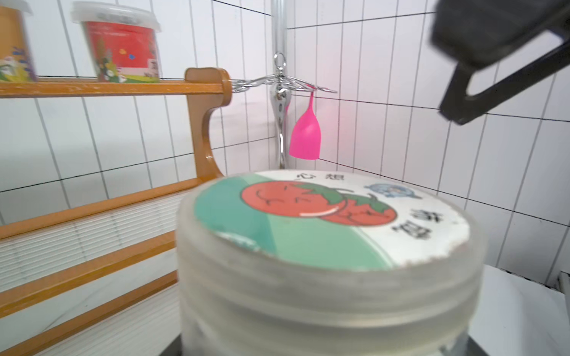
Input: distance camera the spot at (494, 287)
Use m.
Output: ~0.385 m.
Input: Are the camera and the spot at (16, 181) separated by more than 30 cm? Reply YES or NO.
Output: YES.
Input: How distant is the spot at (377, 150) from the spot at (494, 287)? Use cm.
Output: ~34.1 cm.
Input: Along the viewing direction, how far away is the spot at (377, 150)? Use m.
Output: ~0.608 m.
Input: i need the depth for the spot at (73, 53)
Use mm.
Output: ~461 mm.
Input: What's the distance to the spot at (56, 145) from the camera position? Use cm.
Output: ~47.1 cm.
